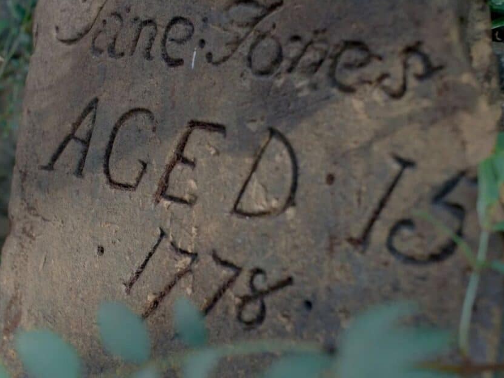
Q: Actual length of the carved letter at (255, 168), please. Use centimeters.
A: ~4.9 centimeters.
Q: how far is it the carved letter at (255, 168) to the green leaf at (486, 188)
Use centimeters.
A: ~13.7 centimeters.
Q: Which of the two, the green leaf at (486, 188) or the carved name, is further from the camera?
A: The carved name.
Q: What's the span of the carved name along its longest direction? Use centimeters.
A: ~23.1 centimeters.
